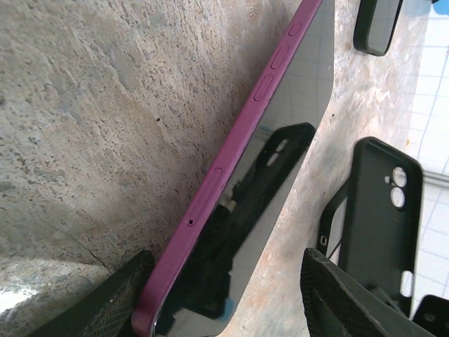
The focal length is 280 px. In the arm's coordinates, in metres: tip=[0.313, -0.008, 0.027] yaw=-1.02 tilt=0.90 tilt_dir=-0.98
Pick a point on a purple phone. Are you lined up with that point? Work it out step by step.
Purple phone: pixel (193, 289)
Going straight down, the gripper lands at: (218, 259)
Error right in the image: about -0.014 m
Error up in the image: about -0.002 m
Image right, in the arm's axes = (cos(yaw), sin(yaw)) = (cos(-1.02), sin(-1.02)) = (0.523, -0.852)
Image up, in the arm's axes = (-sin(yaw), cos(yaw)) = (0.852, 0.523)
Move = error right * image right + error up * image up = -0.014 * (0.523, -0.852) + (-0.002) * (0.852, 0.523) = (-0.009, 0.011) m
Target = tip + move = (0.313, -0.008) + (-0.009, 0.011) = (0.304, 0.003) m
Distance to move = sqrt((-0.009)^2 + 0.011^2) = 0.014 m
Lined up (within 0.02 m)? 0.014 < 0.02, so yes
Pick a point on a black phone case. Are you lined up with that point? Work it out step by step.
Black phone case: pixel (379, 236)
Going straight down, the gripper lands at: (218, 259)
Error right in the image: about 0.141 m
Error up in the image: about -0.063 m, ignoring height (the point only appears above the landing spot because of the viewpoint)
Image right, in the arm's axes = (cos(yaw), sin(yaw)) = (cos(-1.02), sin(-1.02)) = (0.523, -0.852)
Image up, in the arm's axes = (-sin(yaw), cos(yaw)) = (0.852, 0.523)
Move = error right * image right + error up * image up = 0.141 * (0.523, -0.852) + (-0.063) * (0.852, 0.523) = (0.020, -0.153) m
Target = tip + move = (0.313, -0.008) + (0.020, -0.153) = (0.333, -0.161) m
Distance to move = sqrt(0.020^2 + (-0.153)^2) = 0.154 m
Lined up (within 0.02 m)? 0.154 >= 0.02, so no
